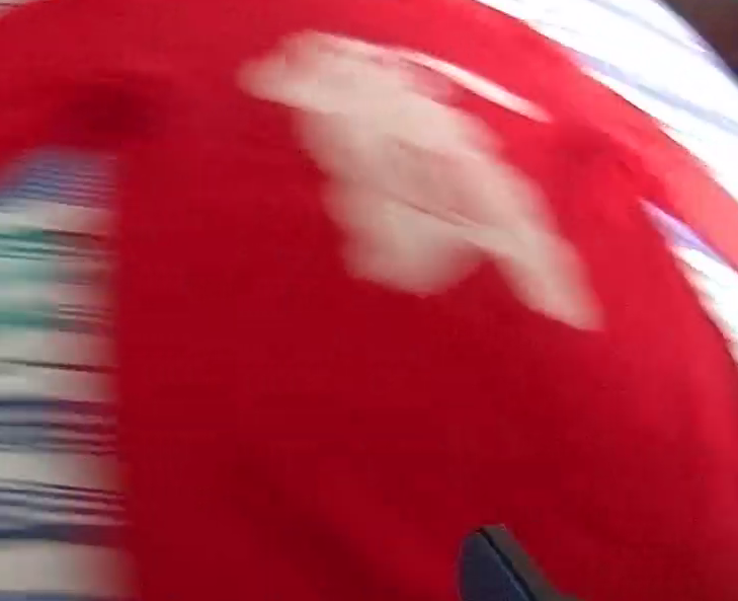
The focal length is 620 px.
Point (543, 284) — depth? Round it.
0.29 m
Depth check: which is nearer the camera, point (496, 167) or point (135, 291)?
Point (135, 291)
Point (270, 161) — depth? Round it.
0.27 m
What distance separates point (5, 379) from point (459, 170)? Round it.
0.24 m
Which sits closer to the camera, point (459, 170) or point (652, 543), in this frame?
Point (652, 543)
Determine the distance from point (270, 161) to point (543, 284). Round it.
0.14 m
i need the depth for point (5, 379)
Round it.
0.17 m
